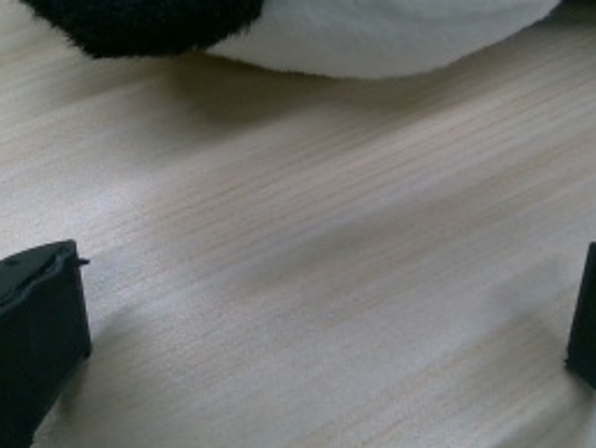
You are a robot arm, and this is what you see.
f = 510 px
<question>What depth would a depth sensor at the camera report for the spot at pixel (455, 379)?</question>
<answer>9.5 centimeters</answer>
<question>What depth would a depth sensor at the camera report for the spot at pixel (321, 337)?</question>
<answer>9.8 centimeters</answer>
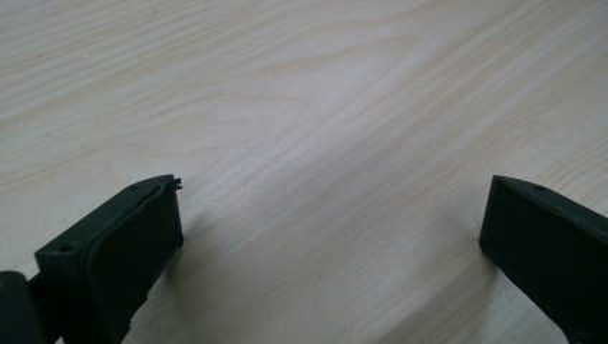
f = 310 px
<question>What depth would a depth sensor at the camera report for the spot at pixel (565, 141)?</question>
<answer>11.2 centimeters</answer>
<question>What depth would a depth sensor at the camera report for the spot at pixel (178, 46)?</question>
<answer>13.4 centimeters</answer>
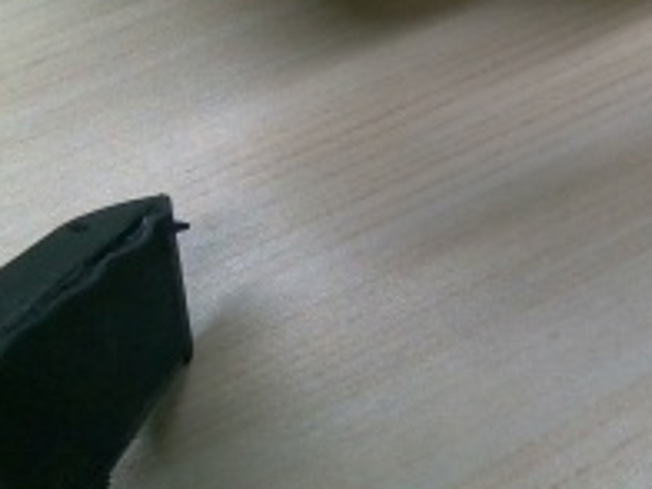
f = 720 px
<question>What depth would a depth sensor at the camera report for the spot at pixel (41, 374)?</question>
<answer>6.8 centimeters</answer>
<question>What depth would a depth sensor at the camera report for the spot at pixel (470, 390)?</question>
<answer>9.4 centimeters</answer>
